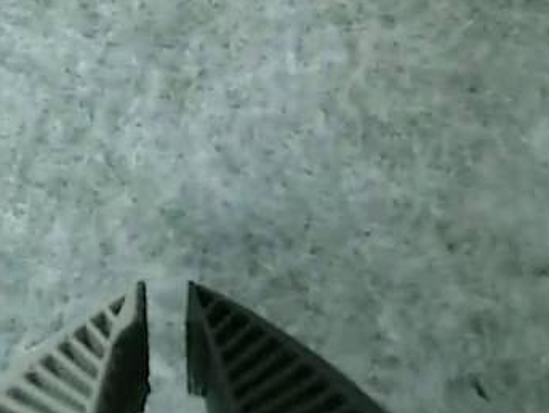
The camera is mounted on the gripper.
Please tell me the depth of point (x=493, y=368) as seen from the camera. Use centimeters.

15.3

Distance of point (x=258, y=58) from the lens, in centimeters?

15.1

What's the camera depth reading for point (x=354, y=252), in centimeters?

15.2

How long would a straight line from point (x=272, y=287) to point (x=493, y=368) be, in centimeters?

4.8

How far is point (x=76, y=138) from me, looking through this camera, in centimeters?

14.8

